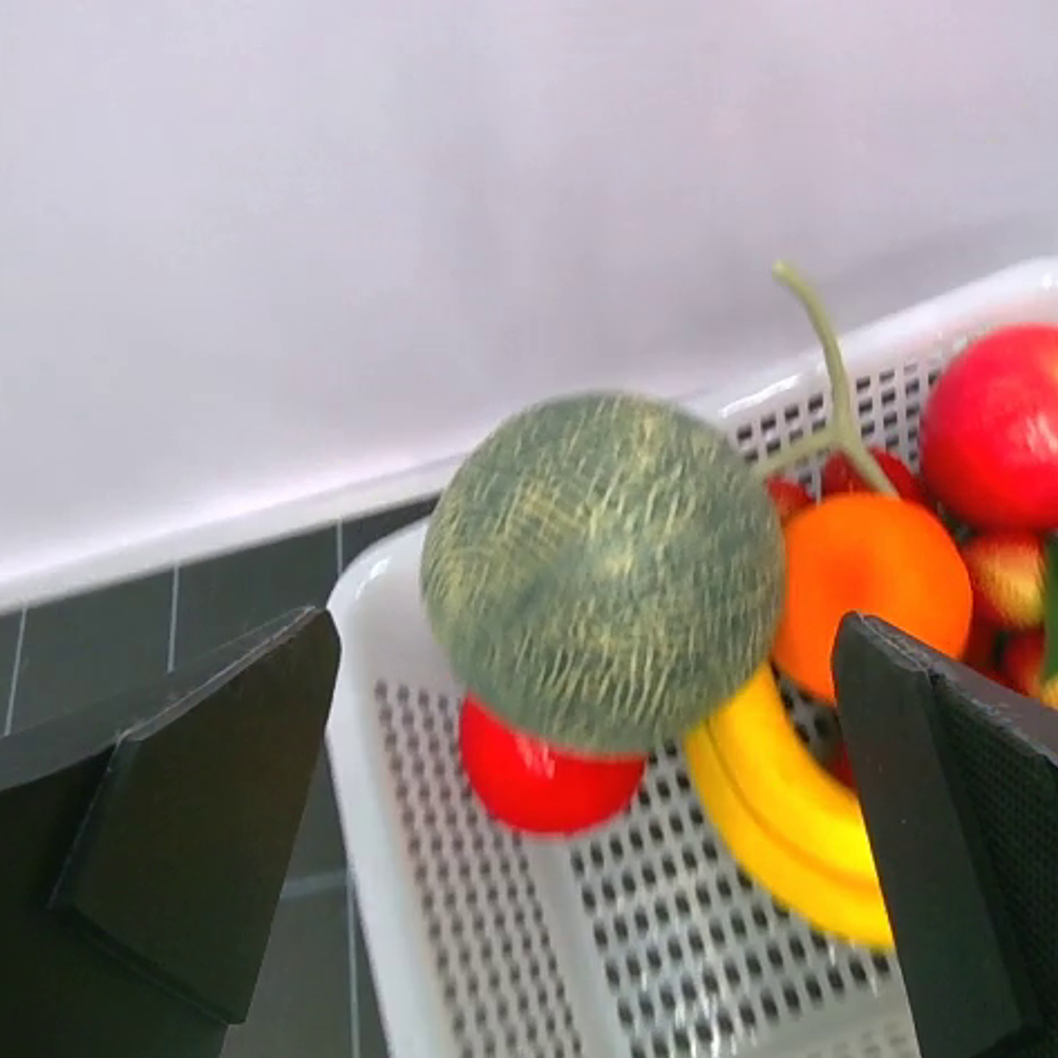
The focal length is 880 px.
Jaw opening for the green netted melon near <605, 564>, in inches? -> 4 in.
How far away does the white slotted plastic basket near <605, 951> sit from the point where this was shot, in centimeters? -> 37 cm.
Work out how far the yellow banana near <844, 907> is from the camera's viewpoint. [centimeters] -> 30 cm.
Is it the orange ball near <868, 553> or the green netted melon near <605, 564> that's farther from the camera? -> The orange ball.
